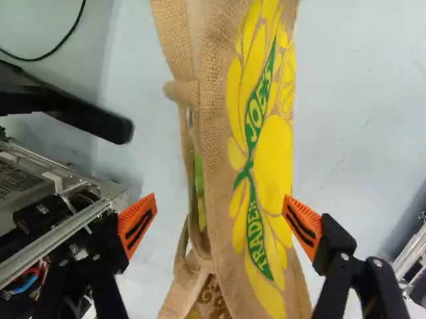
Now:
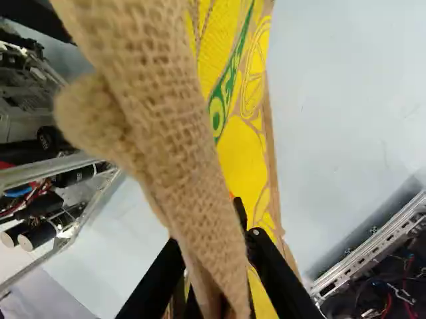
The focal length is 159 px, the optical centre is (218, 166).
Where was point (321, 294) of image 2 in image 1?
[407, 280]
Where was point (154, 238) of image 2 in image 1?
hidden
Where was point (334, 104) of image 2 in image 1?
[332, 40]
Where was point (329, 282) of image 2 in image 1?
[413, 261]
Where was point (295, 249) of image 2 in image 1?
[353, 235]
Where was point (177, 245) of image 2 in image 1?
on the gripper
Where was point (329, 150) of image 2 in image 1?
[349, 100]
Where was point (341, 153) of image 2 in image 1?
[368, 97]
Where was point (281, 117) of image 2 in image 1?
hidden
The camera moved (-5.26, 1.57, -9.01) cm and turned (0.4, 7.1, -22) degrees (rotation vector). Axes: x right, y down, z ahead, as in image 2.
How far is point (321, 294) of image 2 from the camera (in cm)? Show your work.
Same point in image 1: (407, 280)
Lens distortion: too large to triangulate
Depth: about 48.6 cm
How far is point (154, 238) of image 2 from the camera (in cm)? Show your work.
Same point in image 1: hidden, so can't triangulate
Depth: about 62.9 cm
